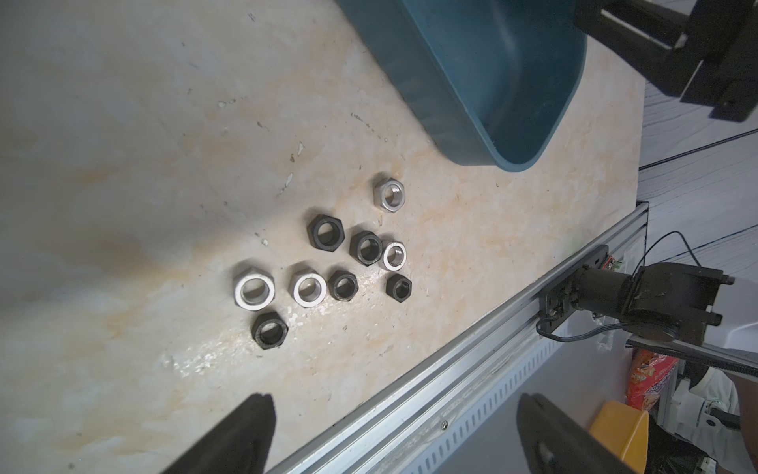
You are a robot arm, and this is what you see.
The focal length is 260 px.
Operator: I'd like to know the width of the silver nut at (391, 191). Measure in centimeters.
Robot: About 2.7 cm.
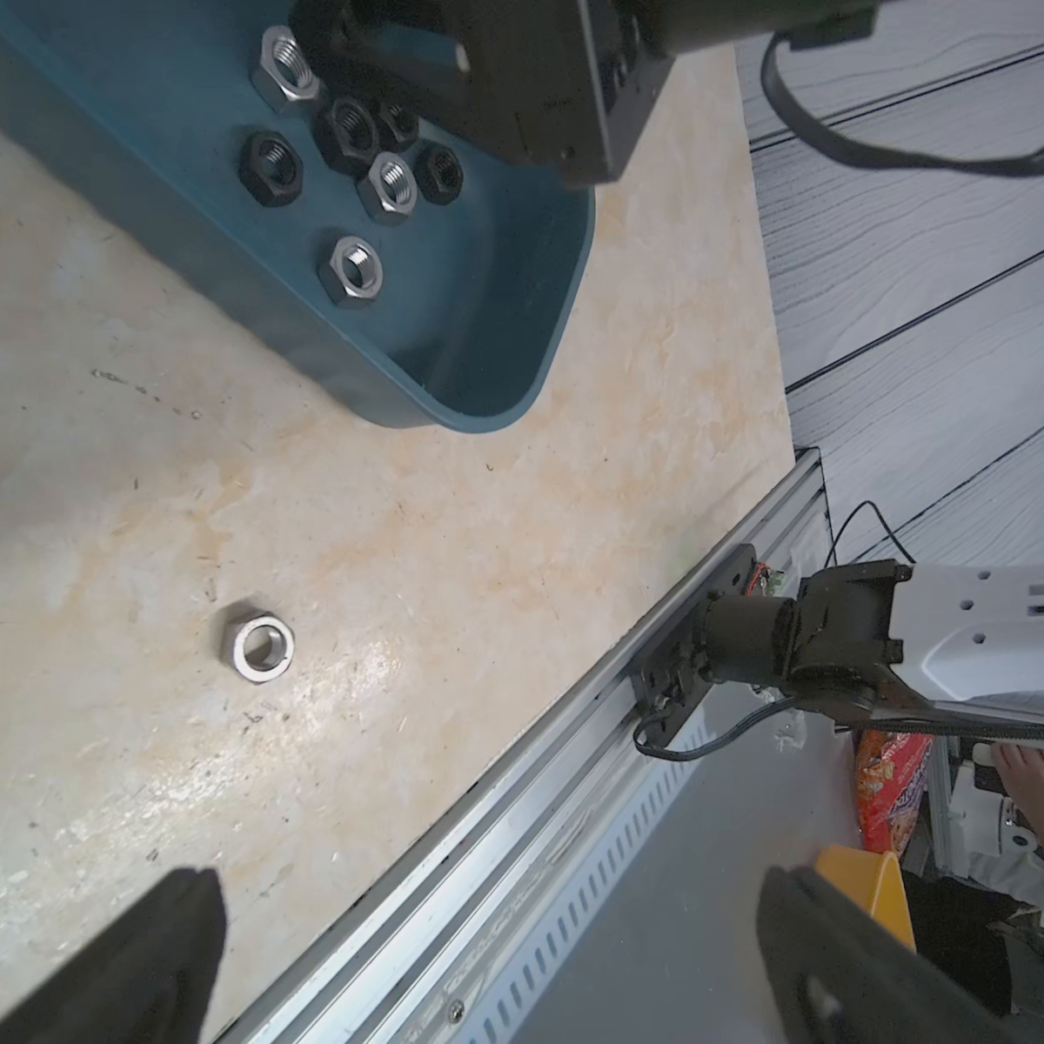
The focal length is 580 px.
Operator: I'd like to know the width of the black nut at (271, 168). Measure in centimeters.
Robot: About 2.4 cm.
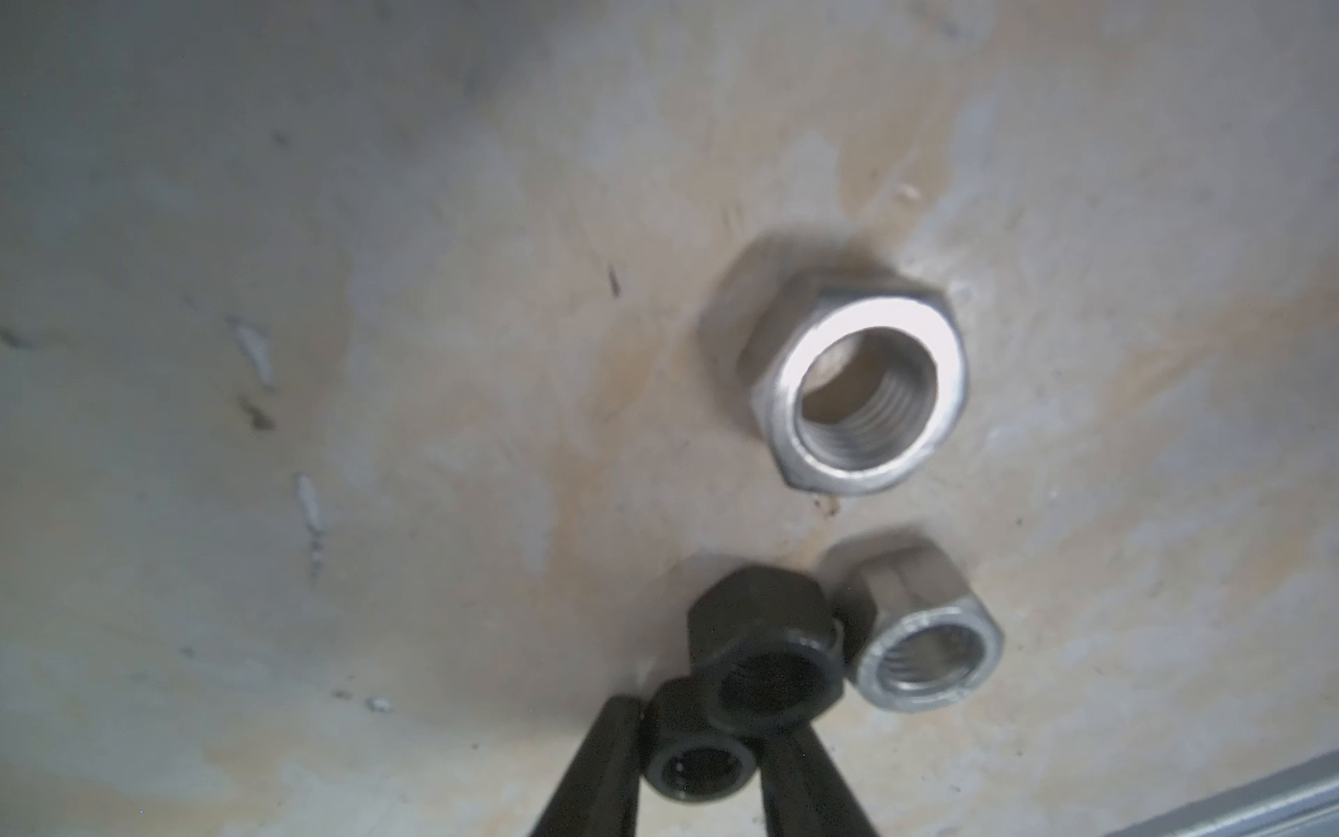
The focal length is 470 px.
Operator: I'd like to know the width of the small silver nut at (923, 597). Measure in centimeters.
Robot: About 2.3 cm.
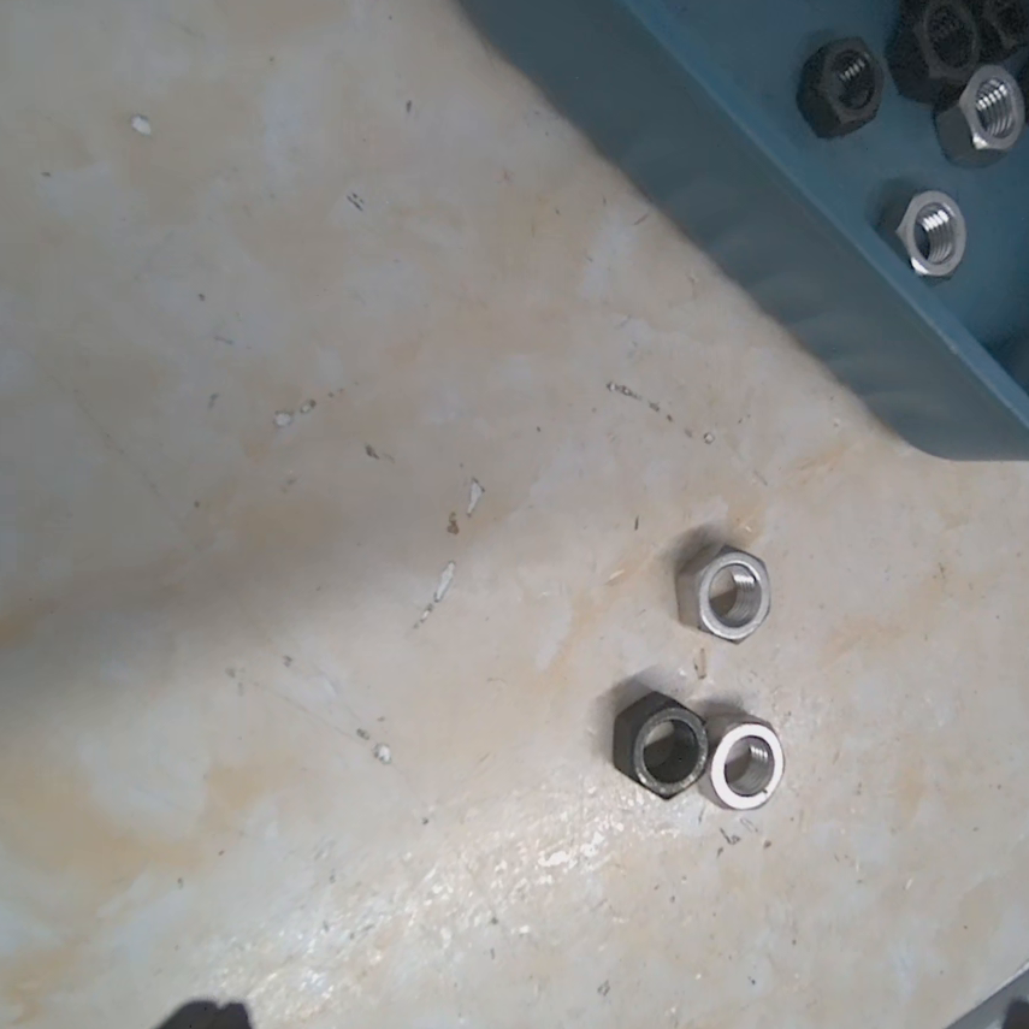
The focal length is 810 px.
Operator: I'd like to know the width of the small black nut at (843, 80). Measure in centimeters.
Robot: About 2.6 cm.
